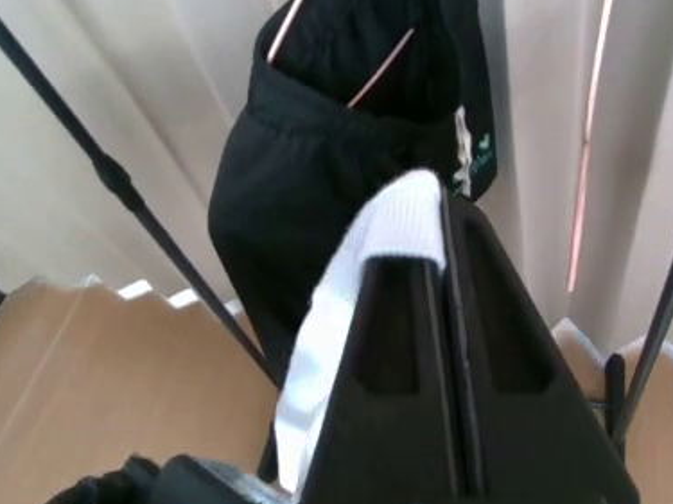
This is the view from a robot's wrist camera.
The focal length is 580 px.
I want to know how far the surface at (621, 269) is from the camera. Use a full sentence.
From the lens, the surface at (621, 269) is about 97.3 cm away.
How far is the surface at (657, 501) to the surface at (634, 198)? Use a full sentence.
In the real scene, the surface at (657, 501) and the surface at (634, 198) are separated by 65.3 cm, point to point.
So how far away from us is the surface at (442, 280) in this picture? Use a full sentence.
From where the picture was taken, the surface at (442, 280) is about 10.2 cm away.
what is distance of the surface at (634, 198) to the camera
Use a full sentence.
The range from the camera to the surface at (634, 198) is 83.0 cm.
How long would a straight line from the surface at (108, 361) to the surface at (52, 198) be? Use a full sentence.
Going straight from the surface at (108, 361) to the surface at (52, 198) covers 49.5 cm.
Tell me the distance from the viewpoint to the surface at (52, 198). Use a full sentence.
The range from the camera to the surface at (52, 198) is 133.6 cm.
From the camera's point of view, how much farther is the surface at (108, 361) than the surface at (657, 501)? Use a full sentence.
The additional distance from the camera to the surface at (108, 361), beyond the surface at (657, 501), is 51.9 cm.
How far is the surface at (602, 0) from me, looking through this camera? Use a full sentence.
The surface at (602, 0) lies at roughly 63.4 cm from the camera.
